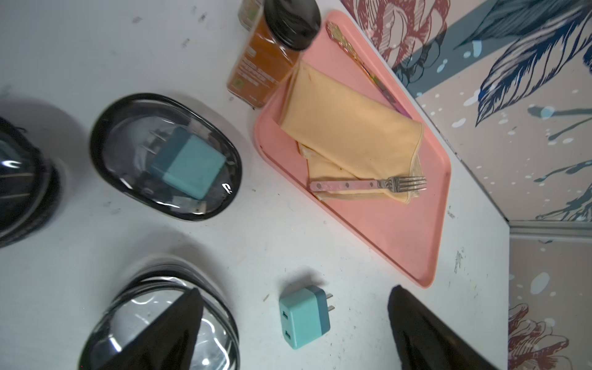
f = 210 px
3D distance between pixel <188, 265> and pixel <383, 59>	43.2 centimetres
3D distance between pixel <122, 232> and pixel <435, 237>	46.1 centimetres
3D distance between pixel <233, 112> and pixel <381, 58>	31.2 centimetres
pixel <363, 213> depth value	30.2 centimetres
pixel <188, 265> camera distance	18.3 centimetres
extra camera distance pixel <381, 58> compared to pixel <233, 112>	16.2 centimetres
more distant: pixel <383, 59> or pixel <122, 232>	pixel <383, 59>
